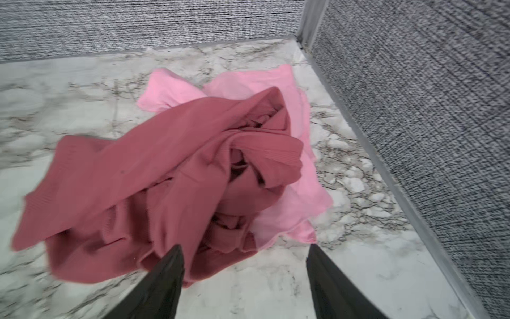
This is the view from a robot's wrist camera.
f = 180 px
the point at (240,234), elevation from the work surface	2.2 in
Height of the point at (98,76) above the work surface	0.0 in
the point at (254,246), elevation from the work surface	1.1 in
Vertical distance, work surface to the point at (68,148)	0.7 in
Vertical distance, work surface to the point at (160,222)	3.0 in
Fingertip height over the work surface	5.1 in
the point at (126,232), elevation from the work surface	1.9 in
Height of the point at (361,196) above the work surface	0.0 in
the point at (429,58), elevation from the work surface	4.0 in
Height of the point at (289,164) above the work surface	3.1 in
